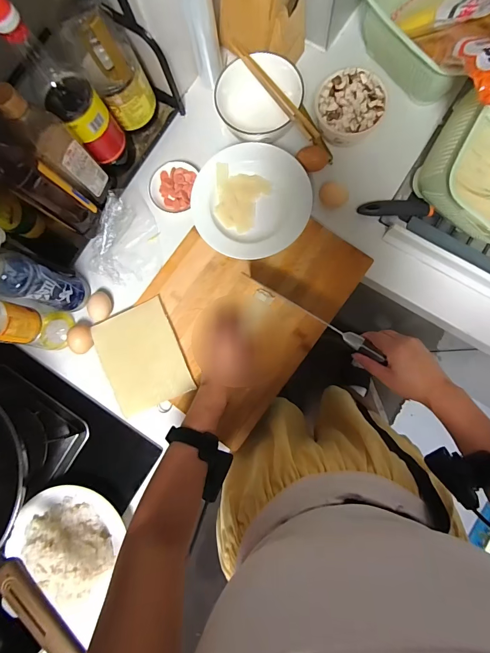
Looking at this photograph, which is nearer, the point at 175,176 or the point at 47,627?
the point at 47,627

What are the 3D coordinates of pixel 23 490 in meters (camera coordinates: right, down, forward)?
(-0.320, 0.237, 0.483)

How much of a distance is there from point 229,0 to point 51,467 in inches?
33.80

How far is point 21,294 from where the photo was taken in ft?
1.620

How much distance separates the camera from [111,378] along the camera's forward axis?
0.586 metres

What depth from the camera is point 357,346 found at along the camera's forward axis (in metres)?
0.480

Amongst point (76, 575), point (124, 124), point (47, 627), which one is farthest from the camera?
point (124, 124)

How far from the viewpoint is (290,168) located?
579 millimetres

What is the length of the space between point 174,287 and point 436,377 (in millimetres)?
440

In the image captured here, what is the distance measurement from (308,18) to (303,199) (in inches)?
14.23

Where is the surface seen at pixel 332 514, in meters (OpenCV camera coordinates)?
(0.093, 0.201, 0.357)

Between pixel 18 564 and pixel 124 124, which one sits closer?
pixel 18 564

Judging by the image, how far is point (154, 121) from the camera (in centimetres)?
64.9

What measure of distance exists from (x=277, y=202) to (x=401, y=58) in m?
0.341

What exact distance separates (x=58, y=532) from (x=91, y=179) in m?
0.590

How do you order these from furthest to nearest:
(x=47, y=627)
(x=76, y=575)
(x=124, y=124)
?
(x=124, y=124) > (x=76, y=575) > (x=47, y=627)

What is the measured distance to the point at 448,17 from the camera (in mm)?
503

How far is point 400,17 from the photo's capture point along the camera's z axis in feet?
1.904

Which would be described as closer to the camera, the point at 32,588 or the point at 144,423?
the point at 32,588

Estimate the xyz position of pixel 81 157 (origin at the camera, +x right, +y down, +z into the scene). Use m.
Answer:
(-0.261, -0.270, 0.533)

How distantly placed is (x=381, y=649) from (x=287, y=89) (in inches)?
28.20

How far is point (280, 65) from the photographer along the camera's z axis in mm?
569

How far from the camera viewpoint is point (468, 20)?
48.9 centimetres
